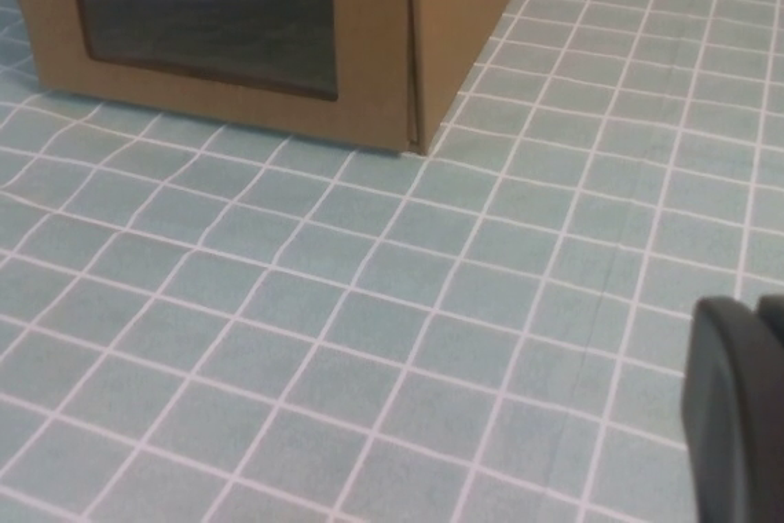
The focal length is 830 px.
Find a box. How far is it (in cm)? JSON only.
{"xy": [344, 35], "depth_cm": 48.7}
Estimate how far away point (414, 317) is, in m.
0.427
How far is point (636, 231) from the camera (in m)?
0.474
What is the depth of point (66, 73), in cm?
57.2
